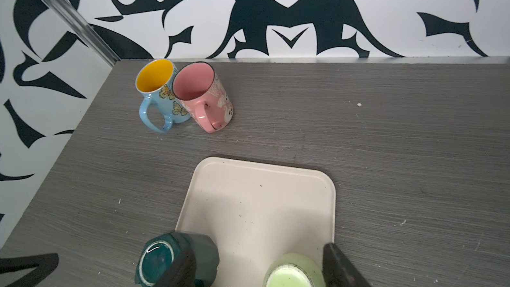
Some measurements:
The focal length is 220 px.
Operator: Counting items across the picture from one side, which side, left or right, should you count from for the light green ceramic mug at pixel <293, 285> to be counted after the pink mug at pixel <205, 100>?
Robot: left
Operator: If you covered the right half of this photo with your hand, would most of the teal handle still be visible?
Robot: yes
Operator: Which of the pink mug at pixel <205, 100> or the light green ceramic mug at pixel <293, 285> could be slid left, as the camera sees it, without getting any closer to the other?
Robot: the pink mug
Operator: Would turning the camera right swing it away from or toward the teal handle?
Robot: away from
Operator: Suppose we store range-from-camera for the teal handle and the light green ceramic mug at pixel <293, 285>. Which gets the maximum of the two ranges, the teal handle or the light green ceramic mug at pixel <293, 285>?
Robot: the teal handle
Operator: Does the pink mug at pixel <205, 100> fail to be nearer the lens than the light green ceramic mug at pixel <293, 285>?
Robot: yes
